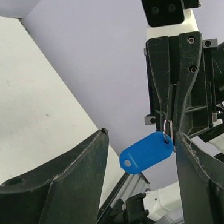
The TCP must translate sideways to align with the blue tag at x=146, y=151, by 0.4 centimeters to the right.
